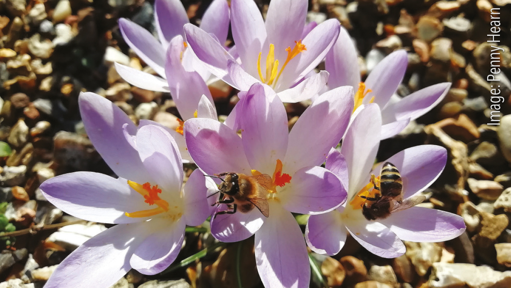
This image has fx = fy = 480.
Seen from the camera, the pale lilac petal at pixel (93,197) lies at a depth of 11 centimeters.
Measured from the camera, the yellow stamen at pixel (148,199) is 11 centimeters away.
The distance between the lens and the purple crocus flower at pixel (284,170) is 11 centimeters.
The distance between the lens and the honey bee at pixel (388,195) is 10 centimeters.
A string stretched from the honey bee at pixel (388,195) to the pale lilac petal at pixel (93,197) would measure 7 centimeters.
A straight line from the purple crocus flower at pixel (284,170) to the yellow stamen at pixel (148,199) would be 3 centimeters long.
